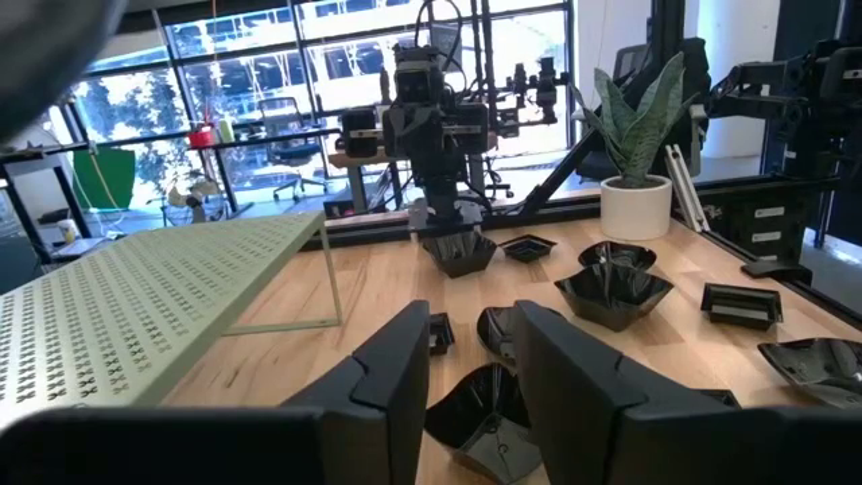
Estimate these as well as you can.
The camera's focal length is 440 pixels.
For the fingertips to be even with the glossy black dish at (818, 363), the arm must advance 18.1 cm.
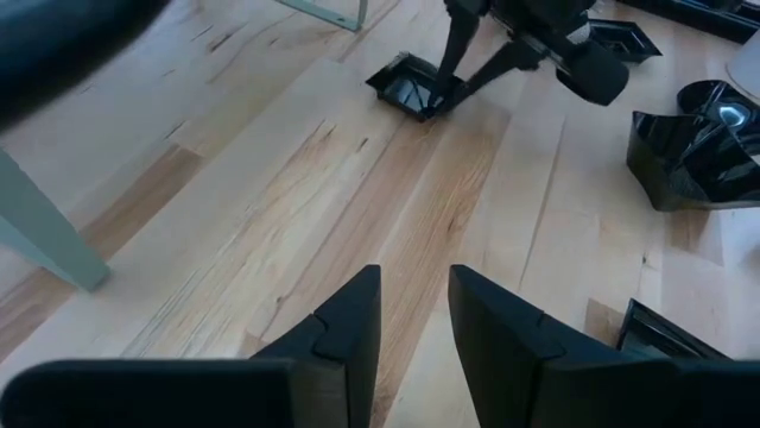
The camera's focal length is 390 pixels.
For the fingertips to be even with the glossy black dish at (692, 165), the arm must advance 19.2 cm.
